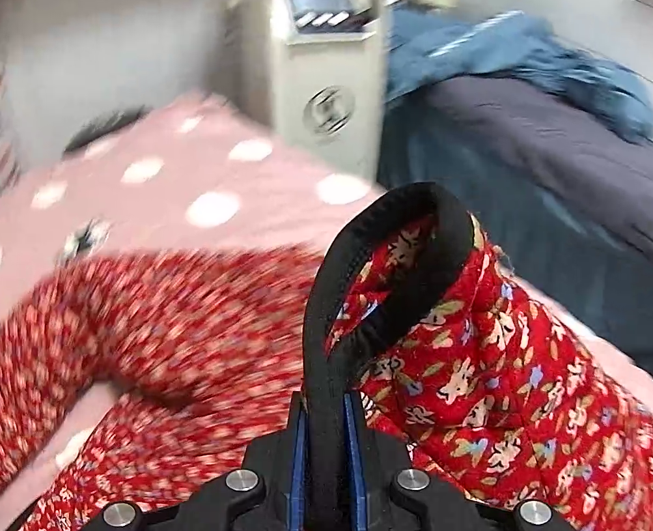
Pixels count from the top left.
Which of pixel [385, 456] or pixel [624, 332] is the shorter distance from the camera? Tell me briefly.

Depth-wise, of pixel [385, 456] and pixel [624, 332], the nearer is pixel [385, 456].

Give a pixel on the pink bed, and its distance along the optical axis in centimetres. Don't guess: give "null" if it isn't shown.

[168, 183], 61.8 cm

